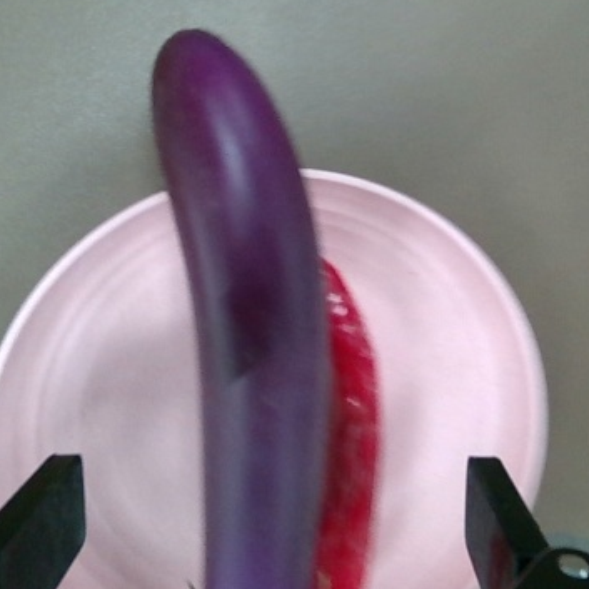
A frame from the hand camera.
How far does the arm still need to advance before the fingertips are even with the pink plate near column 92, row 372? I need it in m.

0.071 m or so.

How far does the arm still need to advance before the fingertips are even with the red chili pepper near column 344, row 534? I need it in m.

0.061 m or so.

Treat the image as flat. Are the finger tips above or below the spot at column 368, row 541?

The finger tips appear above the spot at column 368, row 541 in the image.

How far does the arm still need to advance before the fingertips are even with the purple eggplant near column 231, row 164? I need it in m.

0.020 m or so.

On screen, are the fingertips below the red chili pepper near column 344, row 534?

No.

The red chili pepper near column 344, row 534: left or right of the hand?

From what I can see, right.

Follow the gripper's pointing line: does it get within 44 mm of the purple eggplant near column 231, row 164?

no

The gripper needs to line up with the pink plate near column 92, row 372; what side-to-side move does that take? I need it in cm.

It comes to 7.2 cm left.

